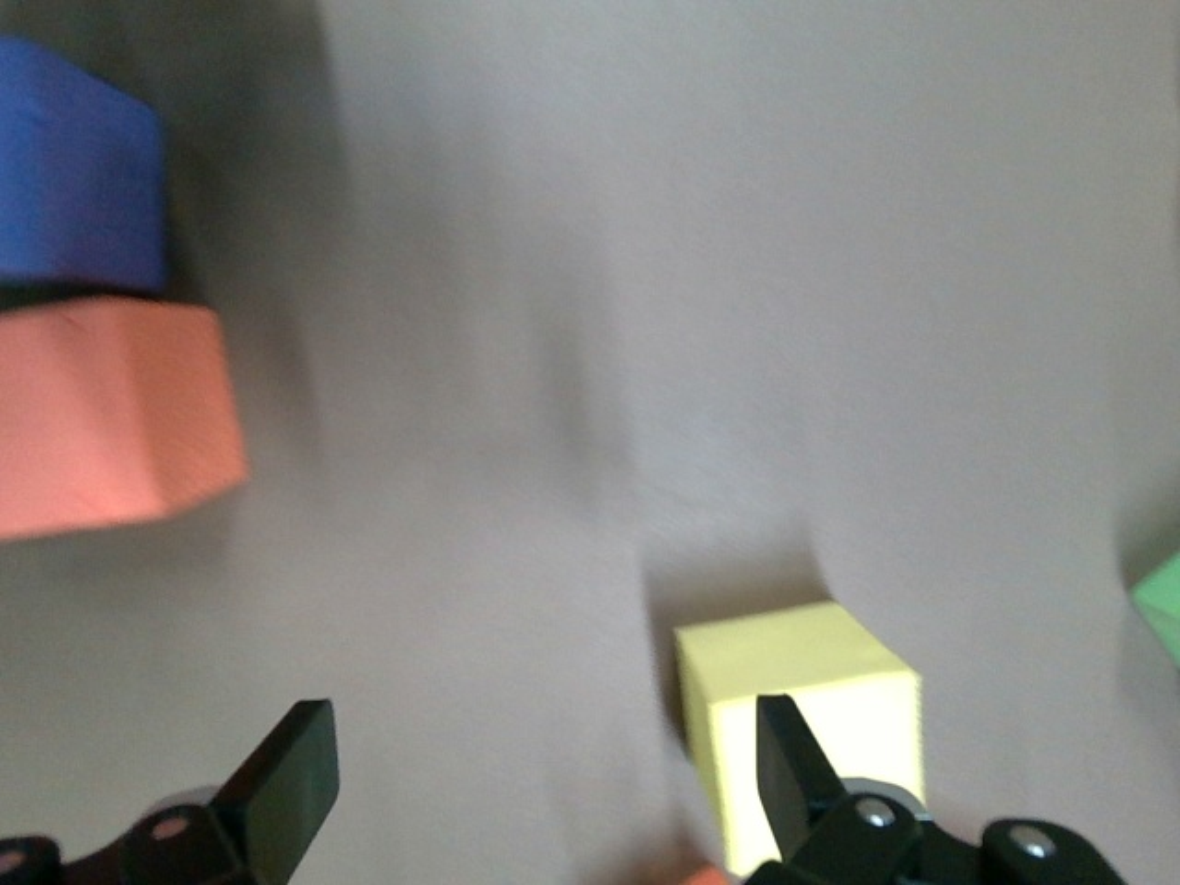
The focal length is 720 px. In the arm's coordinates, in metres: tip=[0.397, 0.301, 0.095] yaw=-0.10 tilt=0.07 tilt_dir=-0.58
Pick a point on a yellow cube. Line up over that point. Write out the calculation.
Yellow cube: pixel (808, 653)
Spot straight below the gripper: (546, 566)
Offset right in the picture ≈ 0.087 m
Offset up in the picture ≈ -0.022 m
Picture right, in the arm's axes = (cos(yaw), sin(yaw)) = (cos(-0.10), sin(-0.10)) = (0.995, -0.100)
Picture up, in the arm's axes = (-sin(yaw), cos(yaw)) = (0.100, 0.995)
Move = offset right × picture right + offset up × picture up = 0.087 × (0.995, -0.100) + (-0.022) × (0.100, 0.995) = (0.084, -0.031) m
New position = tip + move = (0.397, 0.301) + (0.084, -0.031) = (0.481, 0.270) m
Distance to move = √(0.084² + (-0.031)²) = 0.090 m
Lined up before the move (within 0.02 m)? 0.090 ≥ 0.02, so no
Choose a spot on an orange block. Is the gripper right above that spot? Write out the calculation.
Orange block: pixel (120, 432)
Spot straight below the gripper: (546, 566)
Offset right in the picture ≈ -0.113 m
Offset up in the picture ≈ 0.060 m
Picture right, in the arm's axes = (cos(yaw), sin(yaw)) = (cos(-0.10), sin(-0.10)) = (0.995, -0.100)
Picture up, in the arm's axes = (-sin(yaw), cos(yaw)) = (0.100, 0.995)
Move = offset right × picture right + offset up × picture up = -0.113 × (0.995, -0.100) + 0.060 × (0.100, 0.995) = (-0.106, 0.071) m
New position = tip + move = (0.397, 0.301) + (-0.106, 0.071) = (0.291, 0.372) m
Distance to move = √((-0.106)² + 0.071²) = 0.128 m
Lined up (within 0.02 m)? 0.128 ≥ 0.02, so no
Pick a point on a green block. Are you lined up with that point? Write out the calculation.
Green block: pixel (1153, 585)
Spot straight below the gripper: (546, 566)
Offset right in the picture ≈ 0.239 m
Offset up in the picture ≈ -0.015 m
Picture right, in the arm's axes = (cos(yaw), sin(yaw)) = (cos(-0.10), sin(-0.10)) = (0.995, -0.100)
Picture up, in the arm's axes = (-sin(yaw), cos(yaw)) = (0.100, 0.995)
Move = offset right × picture right + offset up × picture up = 0.239 × (0.995, -0.100) + (-0.015) × (0.100, 0.995) = (0.236, -0.039) m
New position = tip + move = (0.397, 0.301) + (0.236, -0.039) = (0.633, 0.262) m
Distance to move = √(0.236² + (-0.039)²) = 0.239 m
Lined up (within 0.02 m)? 0.239 ≥ 0.02, so no
